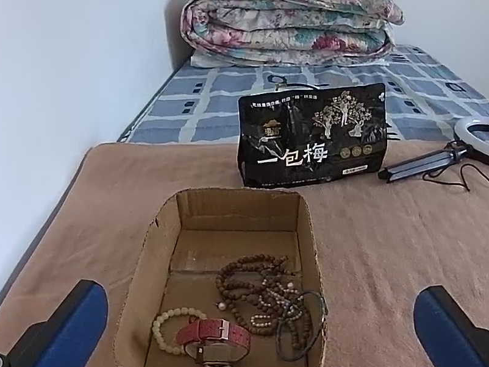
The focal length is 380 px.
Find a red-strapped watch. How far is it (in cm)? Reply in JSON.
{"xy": [216, 335], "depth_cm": 28.6}
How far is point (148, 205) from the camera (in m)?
0.545
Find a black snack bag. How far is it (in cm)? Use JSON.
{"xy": [314, 146], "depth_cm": 56.6}
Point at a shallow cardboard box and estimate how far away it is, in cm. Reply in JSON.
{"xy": [146, 259], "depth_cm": 37.8}
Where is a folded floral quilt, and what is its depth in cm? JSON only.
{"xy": [292, 18], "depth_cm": 115.1}
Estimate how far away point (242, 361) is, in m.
0.324
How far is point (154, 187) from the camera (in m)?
0.587
